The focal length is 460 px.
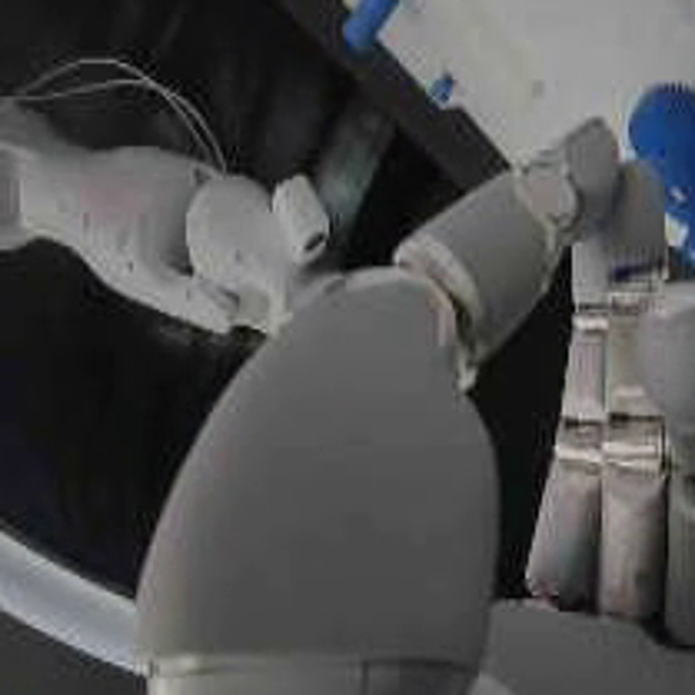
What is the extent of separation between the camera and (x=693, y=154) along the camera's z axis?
4.32 inches

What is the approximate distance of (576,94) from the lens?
0.570 feet

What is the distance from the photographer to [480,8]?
7.19 inches

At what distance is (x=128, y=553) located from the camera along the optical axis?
150.6 cm

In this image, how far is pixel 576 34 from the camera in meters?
0.14

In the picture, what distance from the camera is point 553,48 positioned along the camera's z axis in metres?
0.16

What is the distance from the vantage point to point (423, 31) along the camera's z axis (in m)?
0.24

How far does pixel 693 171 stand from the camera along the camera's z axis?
11.2 centimetres
